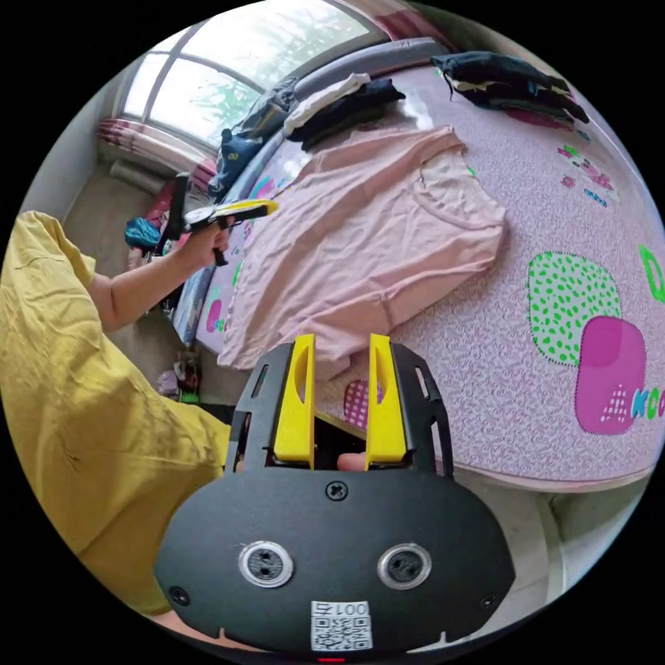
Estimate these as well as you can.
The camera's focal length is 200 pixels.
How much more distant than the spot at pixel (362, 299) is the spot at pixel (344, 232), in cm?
8.7 centimeters
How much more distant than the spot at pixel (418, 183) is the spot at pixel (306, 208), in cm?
15.5 centimeters
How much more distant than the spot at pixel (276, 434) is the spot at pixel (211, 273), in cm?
68.2 centimeters
